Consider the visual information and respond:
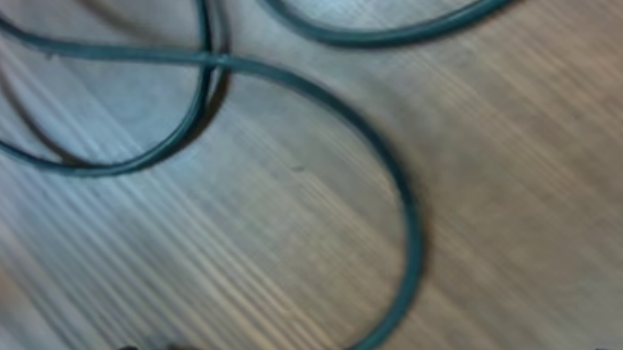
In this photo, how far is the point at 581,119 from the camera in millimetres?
149

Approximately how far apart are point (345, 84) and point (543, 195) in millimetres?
80

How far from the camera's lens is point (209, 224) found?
21.8 cm

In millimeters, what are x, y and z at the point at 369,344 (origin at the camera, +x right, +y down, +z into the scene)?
(23, 67, 191)

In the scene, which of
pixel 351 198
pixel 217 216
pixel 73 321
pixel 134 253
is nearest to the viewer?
pixel 351 198

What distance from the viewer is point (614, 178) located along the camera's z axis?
14.7cm

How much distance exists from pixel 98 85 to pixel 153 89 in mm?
31

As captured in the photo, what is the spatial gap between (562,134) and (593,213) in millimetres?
28

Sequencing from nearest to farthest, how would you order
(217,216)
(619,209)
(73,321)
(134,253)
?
1. (619,209)
2. (217,216)
3. (134,253)
4. (73,321)

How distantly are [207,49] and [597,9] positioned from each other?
0.470ft

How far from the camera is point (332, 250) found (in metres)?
0.194

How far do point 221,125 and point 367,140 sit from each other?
6.4 cm

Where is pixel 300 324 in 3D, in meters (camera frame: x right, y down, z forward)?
(-0.004, 0.062, 0.204)

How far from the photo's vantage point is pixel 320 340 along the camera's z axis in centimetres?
20.1

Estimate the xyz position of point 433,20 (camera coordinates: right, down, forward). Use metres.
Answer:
(0.042, -0.052, 0.165)

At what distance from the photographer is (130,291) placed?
243 mm

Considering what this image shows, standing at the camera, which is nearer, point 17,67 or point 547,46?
point 547,46

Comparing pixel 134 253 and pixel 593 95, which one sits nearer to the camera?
pixel 593 95

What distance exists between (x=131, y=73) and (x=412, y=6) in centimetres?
12.5

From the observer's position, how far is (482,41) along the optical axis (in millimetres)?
160

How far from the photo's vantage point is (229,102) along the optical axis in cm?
20.6

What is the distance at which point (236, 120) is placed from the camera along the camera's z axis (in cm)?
20.5

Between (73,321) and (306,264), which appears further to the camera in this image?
(73,321)
